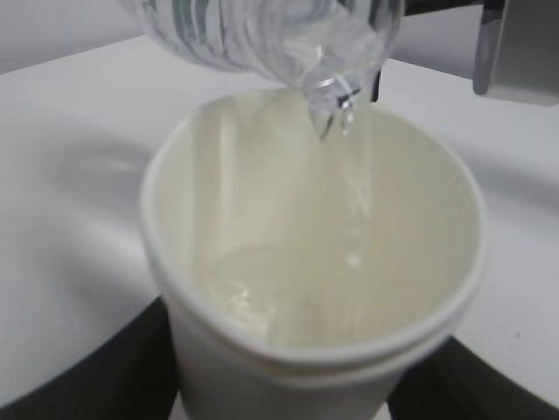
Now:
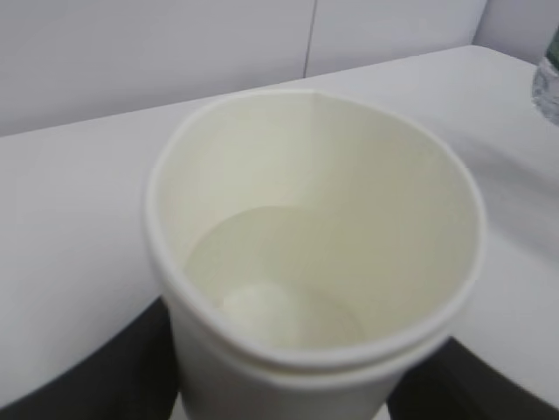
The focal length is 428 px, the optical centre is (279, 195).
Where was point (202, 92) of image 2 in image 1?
out of view
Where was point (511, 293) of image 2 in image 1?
hidden
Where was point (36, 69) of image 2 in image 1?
out of view
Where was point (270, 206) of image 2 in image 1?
out of view
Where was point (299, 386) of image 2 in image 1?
moved
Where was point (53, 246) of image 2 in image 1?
out of view
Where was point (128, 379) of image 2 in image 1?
on the gripper
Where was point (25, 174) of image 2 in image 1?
out of view
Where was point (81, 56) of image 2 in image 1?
out of view
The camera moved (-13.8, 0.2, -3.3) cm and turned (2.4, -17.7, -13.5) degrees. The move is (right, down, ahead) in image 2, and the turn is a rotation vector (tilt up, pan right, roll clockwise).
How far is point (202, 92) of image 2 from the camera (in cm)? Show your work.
Same point in image 1: out of view, so can't triangulate
Depth by eye ≈ 39.7 cm
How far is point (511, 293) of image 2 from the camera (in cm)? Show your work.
Same point in image 1: hidden, so can't triangulate
Depth by eye ≈ 23.1 cm
